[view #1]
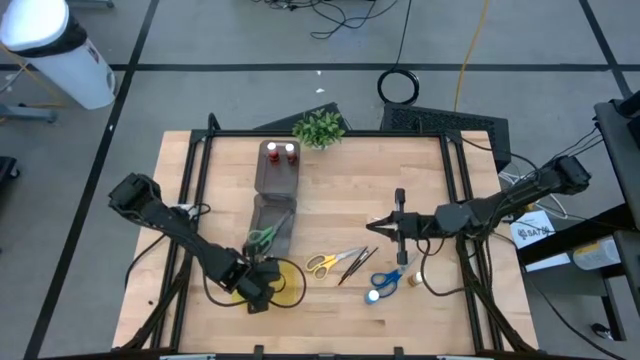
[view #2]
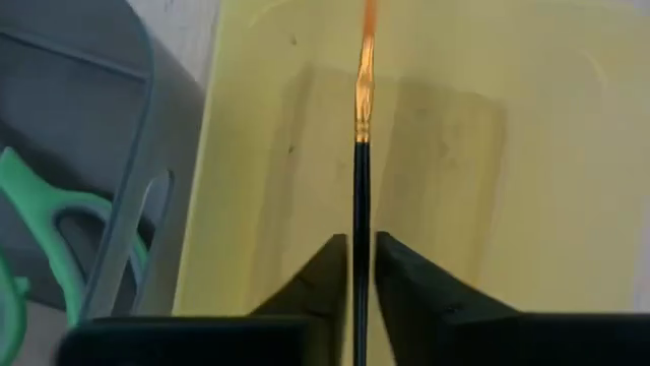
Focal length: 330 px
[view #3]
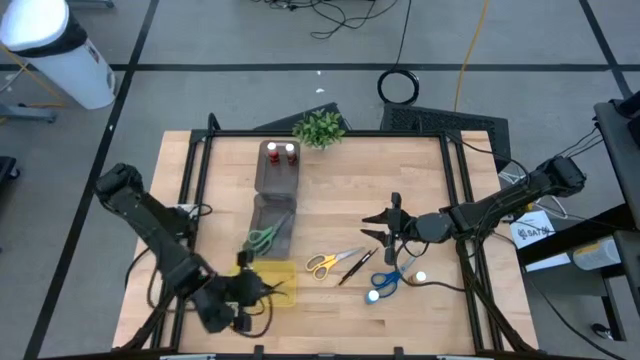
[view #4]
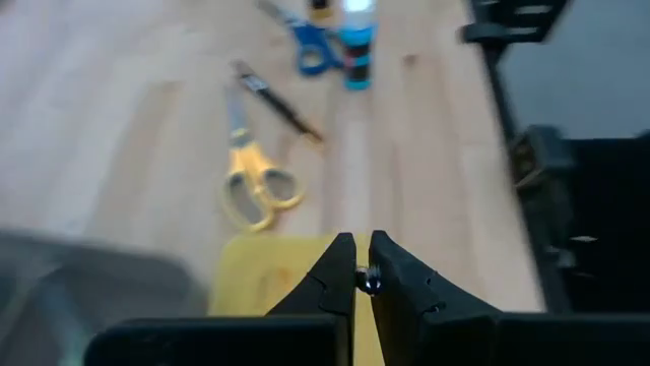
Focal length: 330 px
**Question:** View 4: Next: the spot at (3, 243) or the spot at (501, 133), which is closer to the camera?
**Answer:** the spot at (3, 243)

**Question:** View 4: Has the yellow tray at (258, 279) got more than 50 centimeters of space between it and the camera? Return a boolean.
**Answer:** false

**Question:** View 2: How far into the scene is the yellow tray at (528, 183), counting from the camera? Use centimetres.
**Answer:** 16.1 centimeters

